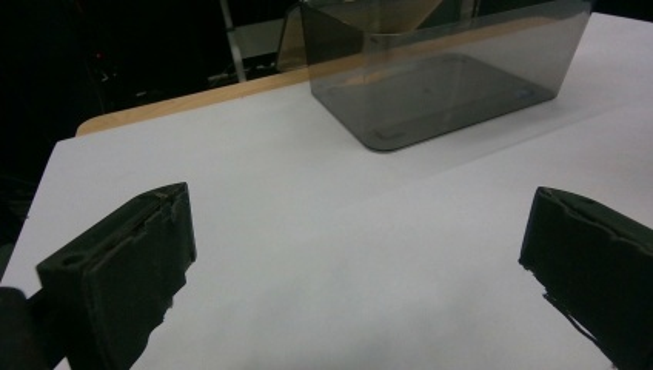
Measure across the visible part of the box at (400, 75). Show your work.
Real size: about 25.3 cm
Edges: (310, 75), (564, 75)
Size in pixels = 564 - 310 = 254 px
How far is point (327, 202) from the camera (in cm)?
25.0
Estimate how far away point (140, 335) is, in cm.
6.4
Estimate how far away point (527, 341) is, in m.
0.162
